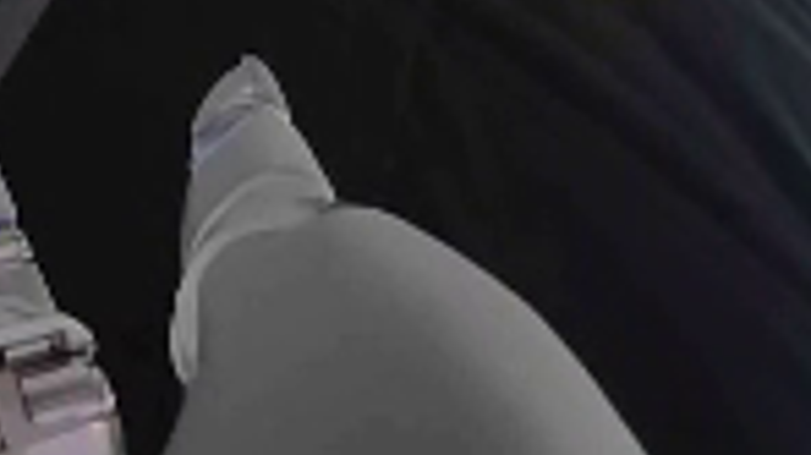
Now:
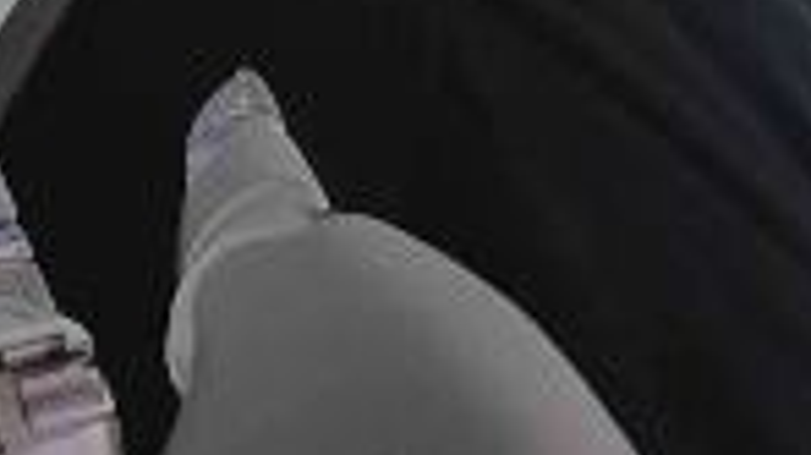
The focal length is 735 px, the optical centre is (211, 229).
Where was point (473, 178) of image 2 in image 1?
[446, 197]
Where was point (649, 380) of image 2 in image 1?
[625, 397]
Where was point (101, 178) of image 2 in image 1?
[71, 202]
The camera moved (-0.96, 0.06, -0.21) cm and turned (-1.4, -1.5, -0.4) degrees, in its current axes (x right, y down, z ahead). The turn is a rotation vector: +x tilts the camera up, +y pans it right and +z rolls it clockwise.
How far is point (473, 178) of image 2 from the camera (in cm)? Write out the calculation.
Same point in image 1: (446, 197)
Lens distortion: too large to triangulate
Estimated depth: about 84.9 cm
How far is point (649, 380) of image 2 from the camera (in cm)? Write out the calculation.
Same point in image 1: (625, 397)
Lens distortion: too large to triangulate
Estimated depth: about 80.1 cm
